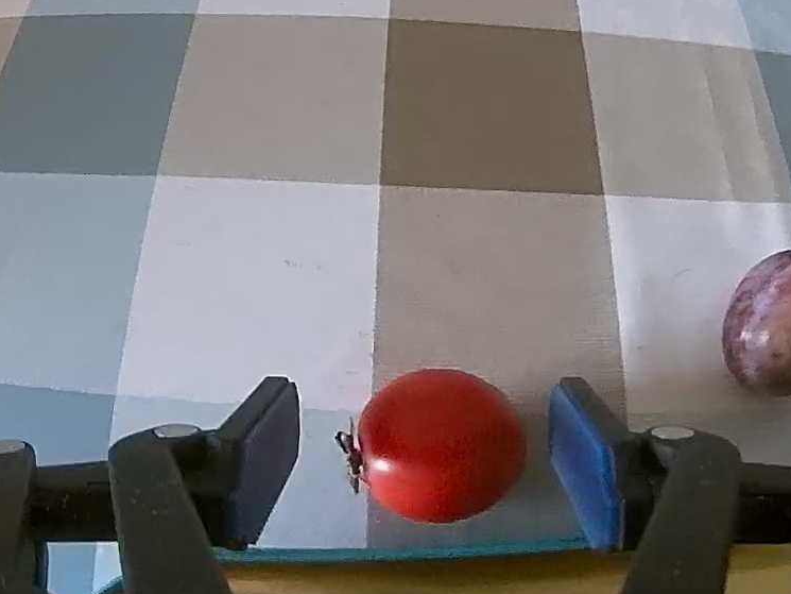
- The red tomato at pixel (436,450) — how wide is it in reality?
(a) 33 mm
(b) 21 mm
- (a) 33 mm
- How far is the red tomato at pixel (436,450) from where the picture was taken?
(a) 85 mm
(b) 152 mm
(c) 48 mm
- (b) 152 mm
